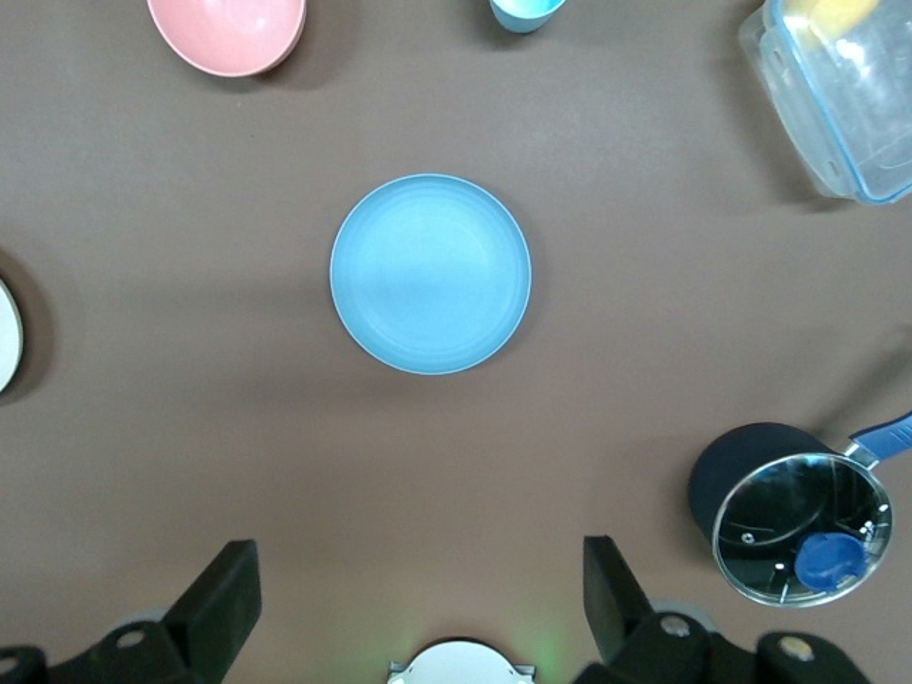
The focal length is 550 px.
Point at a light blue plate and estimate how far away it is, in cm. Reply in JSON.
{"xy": [431, 275], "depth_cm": 56.7}
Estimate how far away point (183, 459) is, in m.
0.630
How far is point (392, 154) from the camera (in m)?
0.538
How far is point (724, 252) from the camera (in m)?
0.548
